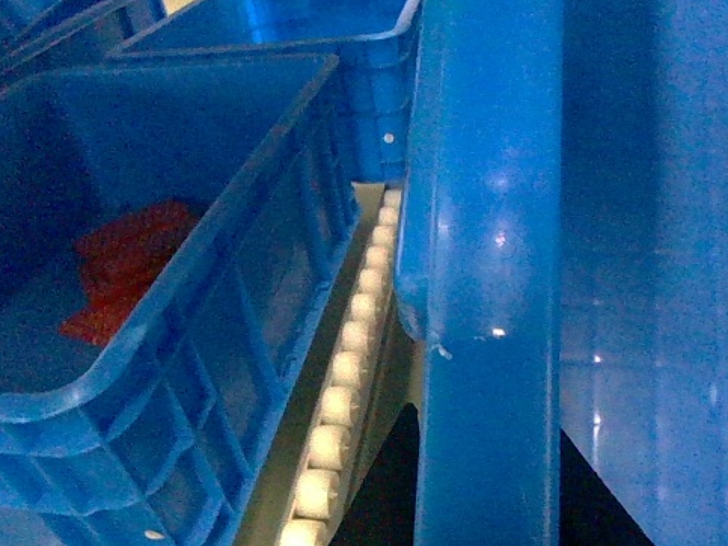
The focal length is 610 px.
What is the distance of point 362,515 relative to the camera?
7.7 centimetres

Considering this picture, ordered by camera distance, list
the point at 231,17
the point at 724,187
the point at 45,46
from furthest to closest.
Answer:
the point at 231,17 > the point at 45,46 > the point at 724,187

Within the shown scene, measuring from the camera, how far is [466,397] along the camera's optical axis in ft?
0.216

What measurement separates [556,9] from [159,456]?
28.1 cm

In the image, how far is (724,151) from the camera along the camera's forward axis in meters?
0.231

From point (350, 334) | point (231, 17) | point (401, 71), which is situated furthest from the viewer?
point (231, 17)

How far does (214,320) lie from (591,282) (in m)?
0.202

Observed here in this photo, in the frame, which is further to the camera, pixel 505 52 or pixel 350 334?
pixel 350 334

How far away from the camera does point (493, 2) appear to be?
76 mm

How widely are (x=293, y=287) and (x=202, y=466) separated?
0.563ft

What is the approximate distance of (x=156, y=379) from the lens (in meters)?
0.282

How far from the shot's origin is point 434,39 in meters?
0.078

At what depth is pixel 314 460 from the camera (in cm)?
41.1

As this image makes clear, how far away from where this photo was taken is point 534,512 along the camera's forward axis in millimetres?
64

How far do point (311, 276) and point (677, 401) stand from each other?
1.135ft

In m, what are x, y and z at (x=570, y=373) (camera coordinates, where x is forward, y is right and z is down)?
(0.255, 0.088, 0.043)

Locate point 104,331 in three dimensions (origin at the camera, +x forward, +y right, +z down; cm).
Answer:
(51.4, -20.9, 4.8)

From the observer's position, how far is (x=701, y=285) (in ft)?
0.715

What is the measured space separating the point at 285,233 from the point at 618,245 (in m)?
0.274

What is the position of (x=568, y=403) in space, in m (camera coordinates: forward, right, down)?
(0.249, 0.086, 0.055)

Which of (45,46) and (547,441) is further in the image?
(45,46)

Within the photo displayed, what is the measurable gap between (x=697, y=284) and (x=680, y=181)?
4.2 centimetres

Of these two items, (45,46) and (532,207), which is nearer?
(532,207)
